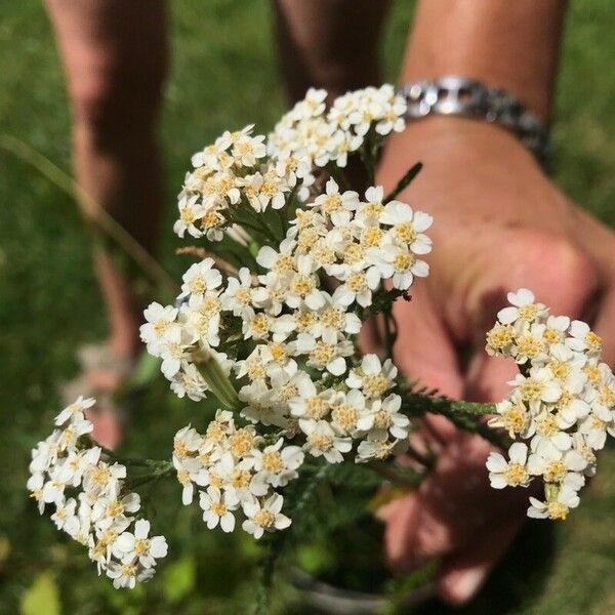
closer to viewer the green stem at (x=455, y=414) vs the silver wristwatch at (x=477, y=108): the green stem
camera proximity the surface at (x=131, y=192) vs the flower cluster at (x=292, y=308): the flower cluster at (x=292, y=308)
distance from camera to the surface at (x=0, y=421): 61.2 cm
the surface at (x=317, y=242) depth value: 29.6 cm
